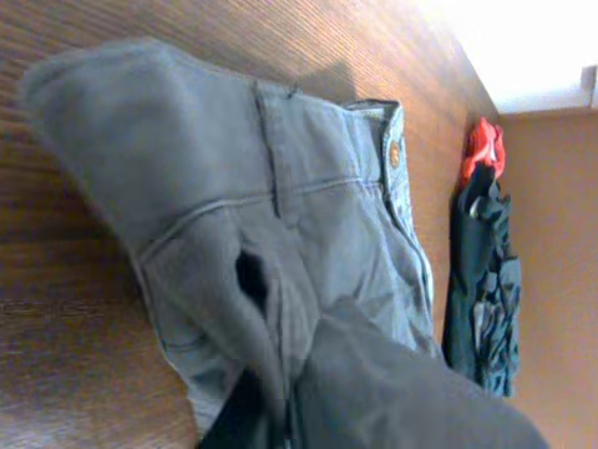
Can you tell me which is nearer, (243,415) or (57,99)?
(243,415)

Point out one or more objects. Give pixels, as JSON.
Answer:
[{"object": "button", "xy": [394, 152]}, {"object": "shorts", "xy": [257, 225]}]

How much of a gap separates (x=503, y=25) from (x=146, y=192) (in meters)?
0.501

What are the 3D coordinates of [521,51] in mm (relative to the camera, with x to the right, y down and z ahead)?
(291, -226, 537)

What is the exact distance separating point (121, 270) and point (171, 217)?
25mm

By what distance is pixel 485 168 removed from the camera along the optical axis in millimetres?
533

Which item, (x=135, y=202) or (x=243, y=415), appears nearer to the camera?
(x=243, y=415)

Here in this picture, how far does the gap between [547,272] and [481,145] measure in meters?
0.375

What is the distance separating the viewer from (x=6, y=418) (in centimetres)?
10.1

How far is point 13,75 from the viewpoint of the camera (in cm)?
9.9

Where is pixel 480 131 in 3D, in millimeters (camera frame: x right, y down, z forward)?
(241, -124, 546)

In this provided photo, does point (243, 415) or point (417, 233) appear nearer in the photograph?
point (243, 415)

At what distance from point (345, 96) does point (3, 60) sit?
0.617 feet

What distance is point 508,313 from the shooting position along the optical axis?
0.538 m

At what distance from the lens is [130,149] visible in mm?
116

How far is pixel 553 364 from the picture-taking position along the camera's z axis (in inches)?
29.55

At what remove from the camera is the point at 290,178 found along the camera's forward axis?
17.1cm

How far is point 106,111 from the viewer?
0.366 feet
